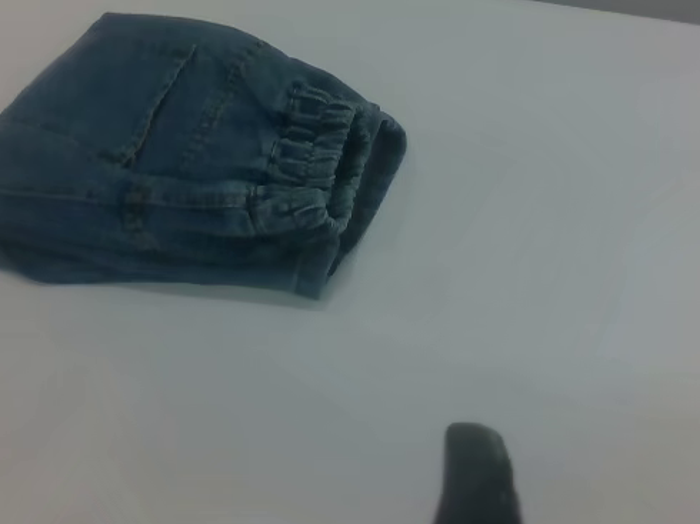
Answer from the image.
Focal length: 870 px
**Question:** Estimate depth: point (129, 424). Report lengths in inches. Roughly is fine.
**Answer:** 19

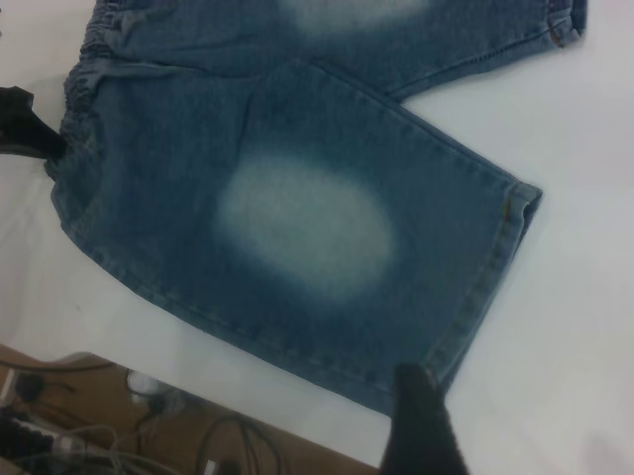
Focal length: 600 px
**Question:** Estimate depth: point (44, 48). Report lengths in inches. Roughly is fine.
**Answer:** 27

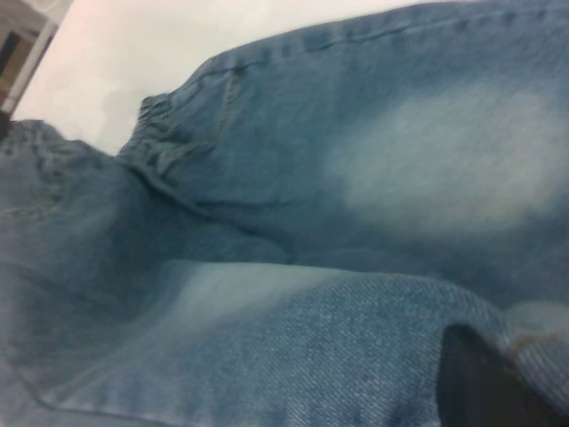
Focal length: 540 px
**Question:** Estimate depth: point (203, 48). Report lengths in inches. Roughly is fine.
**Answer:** 22

